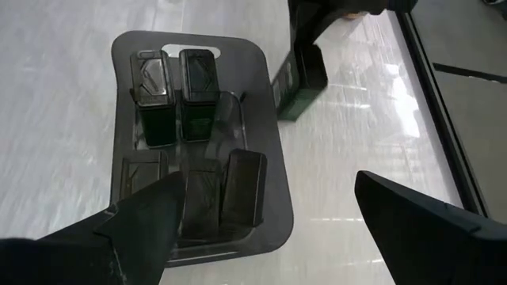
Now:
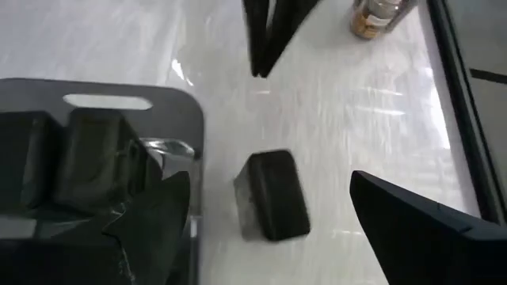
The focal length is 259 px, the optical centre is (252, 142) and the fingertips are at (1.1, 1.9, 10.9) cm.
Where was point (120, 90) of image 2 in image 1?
[204, 41]
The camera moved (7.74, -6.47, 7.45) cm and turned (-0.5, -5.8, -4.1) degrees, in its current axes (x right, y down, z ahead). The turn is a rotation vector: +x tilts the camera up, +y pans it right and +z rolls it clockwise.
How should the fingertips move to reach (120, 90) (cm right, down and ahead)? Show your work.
Match in image 1: (204, 41)
Lens distortion: small
Corrected for the turn = (204, 41) rotated by (0.5, 5.8, 4.1) degrees = (238, 37)
Disparity in x = 238 − 120 = 118 px
Pixels from centre = 238 − 252 = -14 px
Depth = (focal length × move right − pixels from centre × move ahead) ÷ disparity = (259 × 7.74 − (-14) × 7.45) ÷ 118 = (2004.66 − (-104.3)) ÷ 118 = 2108.96 ÷ 118 = 17.9 cm
Right of the camera = (x − centre x) × depth ÷ focal length = (120 − 252) × 17.9 ÷ 259 = -9.1 cm
Down from the camera = (y − centre y) × depth ÷ focal length = (90 − 142) × 17.9 ÷ 259 = -3.6 cm
Offset = (right, down, depth) − fingertips = (-9.1, -3.6, 17.9) − (1.1, 1.9, 10.9) = (-10.2, -5.5, 7.0) cm
Between the fingers? no
